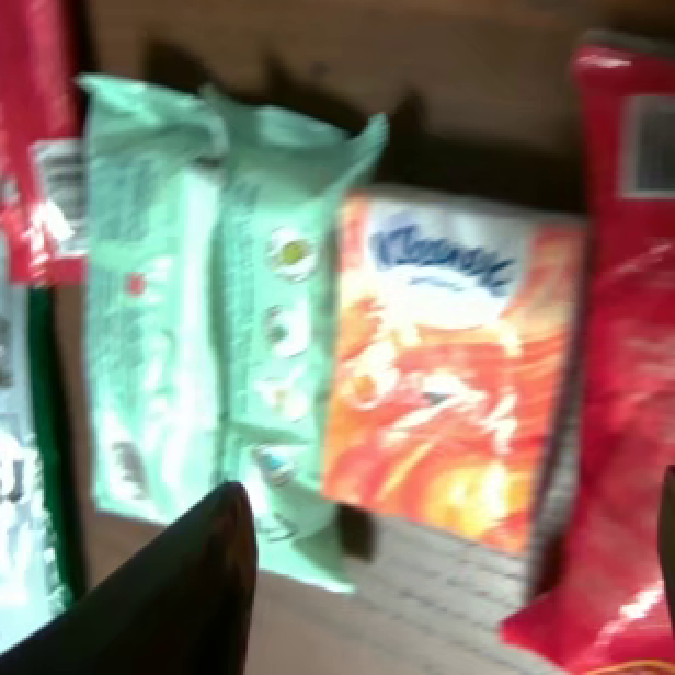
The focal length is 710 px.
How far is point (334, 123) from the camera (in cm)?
17.9
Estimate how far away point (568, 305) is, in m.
0.14
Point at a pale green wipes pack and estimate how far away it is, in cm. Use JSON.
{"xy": [299, 161], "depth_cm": 16.1}
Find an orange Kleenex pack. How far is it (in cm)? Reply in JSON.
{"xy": [459, 266], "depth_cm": 14.4}
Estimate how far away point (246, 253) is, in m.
0.16
